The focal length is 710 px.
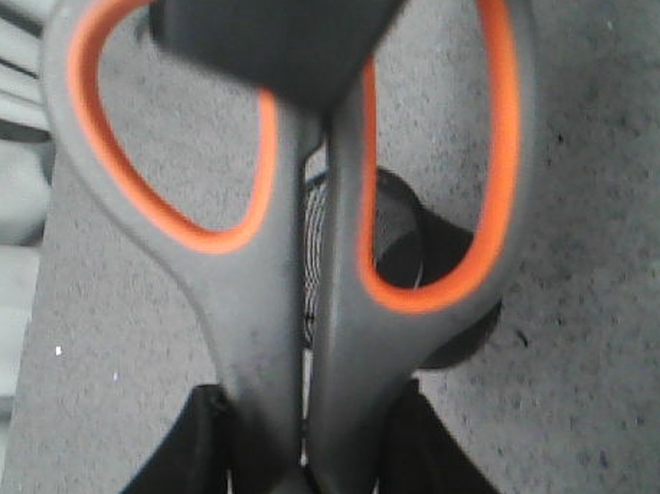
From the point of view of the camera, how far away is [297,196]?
4.23 inches

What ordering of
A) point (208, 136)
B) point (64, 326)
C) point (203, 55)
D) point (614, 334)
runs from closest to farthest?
point (203, 55) → point (614, 334) → point (208, 136) → point (64, 326)

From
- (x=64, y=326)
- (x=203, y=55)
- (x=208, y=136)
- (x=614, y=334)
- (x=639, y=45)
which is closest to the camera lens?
(x=203, y=55)

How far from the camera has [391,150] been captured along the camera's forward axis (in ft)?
1.445

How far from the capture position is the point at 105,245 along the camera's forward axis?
571 millimetres

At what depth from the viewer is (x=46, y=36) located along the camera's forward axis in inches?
4.23

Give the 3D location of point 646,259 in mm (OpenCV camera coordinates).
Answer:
(150, 6, 343)

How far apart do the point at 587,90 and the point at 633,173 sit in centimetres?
5.4

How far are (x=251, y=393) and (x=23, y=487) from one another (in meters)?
0.525

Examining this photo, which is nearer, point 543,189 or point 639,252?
point 639,252

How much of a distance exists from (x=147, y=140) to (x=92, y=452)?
245 millimetres

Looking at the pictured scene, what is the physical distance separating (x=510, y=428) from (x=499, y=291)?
26.9cm

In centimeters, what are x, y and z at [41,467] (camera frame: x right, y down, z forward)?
(-22.4, 17.1, 55.0)

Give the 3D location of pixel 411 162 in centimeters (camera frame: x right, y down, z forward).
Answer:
(4.9, -5.2, 43.1)

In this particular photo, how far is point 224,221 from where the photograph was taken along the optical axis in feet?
1.658

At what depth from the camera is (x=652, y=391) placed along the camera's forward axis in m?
0.329

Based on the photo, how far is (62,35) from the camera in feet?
0.348

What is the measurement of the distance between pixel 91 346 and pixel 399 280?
29.0 cm

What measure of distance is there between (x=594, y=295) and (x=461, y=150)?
0.114 metres

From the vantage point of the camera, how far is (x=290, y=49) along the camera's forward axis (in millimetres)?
102

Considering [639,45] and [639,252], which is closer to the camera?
[639,252]

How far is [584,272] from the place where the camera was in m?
0.358

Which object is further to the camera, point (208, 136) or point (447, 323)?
point (208, 136)
